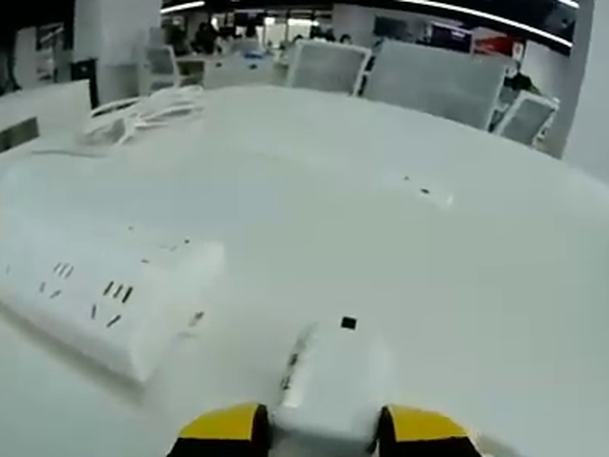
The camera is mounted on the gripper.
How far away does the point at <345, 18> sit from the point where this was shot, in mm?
approximately 4080 millimeters

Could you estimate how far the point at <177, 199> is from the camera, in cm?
approximately 28 centimeters

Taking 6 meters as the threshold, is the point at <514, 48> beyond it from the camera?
no

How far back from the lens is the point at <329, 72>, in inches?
approximately 66 inches

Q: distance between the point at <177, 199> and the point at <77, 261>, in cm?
approximately 14 centimeters

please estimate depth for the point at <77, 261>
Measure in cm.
approximately 15 centimeters

